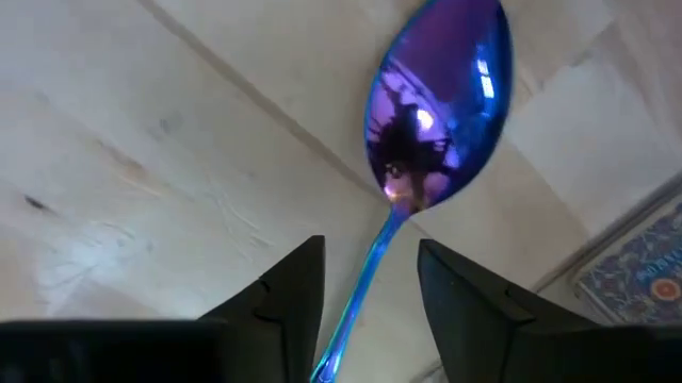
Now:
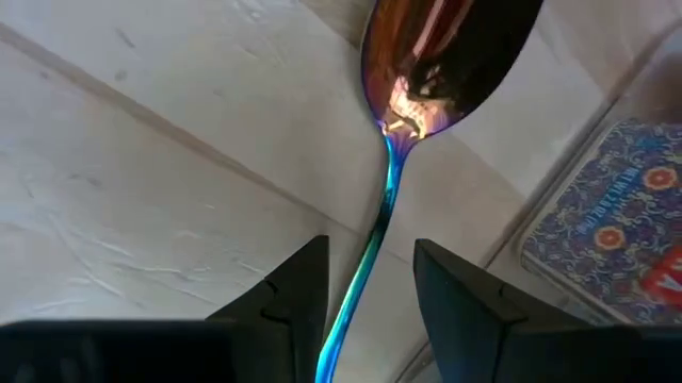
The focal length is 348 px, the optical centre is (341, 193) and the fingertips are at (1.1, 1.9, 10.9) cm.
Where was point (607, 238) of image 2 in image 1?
[663, 289]
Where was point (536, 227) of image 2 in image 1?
[596, 264]
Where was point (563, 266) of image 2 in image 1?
[615, 304]
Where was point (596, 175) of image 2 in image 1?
[667, 230]
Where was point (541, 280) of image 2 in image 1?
[591, 310]
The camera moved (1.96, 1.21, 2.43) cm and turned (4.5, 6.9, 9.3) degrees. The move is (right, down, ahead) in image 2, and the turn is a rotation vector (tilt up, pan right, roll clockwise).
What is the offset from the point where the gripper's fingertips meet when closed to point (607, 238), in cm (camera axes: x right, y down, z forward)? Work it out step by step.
Match in image 1: (663, 289)
Lens distortion: small
Corrected for the turn = (663, 289) rotated by (-4.5, -6.9, -9.3) degrees = (610, 262)
Shift in y = 262 - 238 = 24 px
Pixels from centre = 262 - 193 = 69 px
Depth = (focal length * move down - pixels from centre * move ahead) / shift = (348 * 1.21 - 69 * 2.43) / 24 = (421.08 - 167.67) / 24 = 253.41 / 24 = 10.6 cm
Right of the camera = (x - centre x) * depth / focal length = (607 - 341) * 10.6 / 348 = 8.1 cm
Down from the camera = (y - centre y) * depth / focal length = (238 - 193) * 10.6 / 348 = 1.4 cm
From the fingertips = (right, down, depth) - fingertips = (8.1, 1.4, 10.6) - (1.1, 1.9, 10.9) = (7.0, -0.5, -0.3) cm
Between the fingers? no
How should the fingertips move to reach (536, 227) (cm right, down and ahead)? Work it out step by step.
Match in image 1: (596, 264)
Lens distortion: small
Corrected for the turn = (596, 264) rotated by (-4.5, -6.9, -9.3) degrees = (549, 250)
Shift in y = 250 - 227 = 23 px
Pixels from centre = 250 - 193 = 57 px
Depth = (focal length * move down - pixels from centre * move ahead) / shift = (348 * 1.21 - 57 * 2.43) / 23 = (421.08 - 138.51) / 23 = 282.57 / 23 = 12.3 cm
Right of the camera = (x - centre x) * depth / focal length = (536 - 341) * 12.3 / 348 = 6.9 cm
Down from the camera = (y - centre y) * depth / focal length = (227 - 193) * 12.3 / 348 = 1.2 cm
From the fingertips = (right, down, depth) - fingertips = (6.9, 1.2, 12.3) - (1.1, 1.9, 10.9) = (5.8, -0.7, 1.4) cm
Between the fingers? no
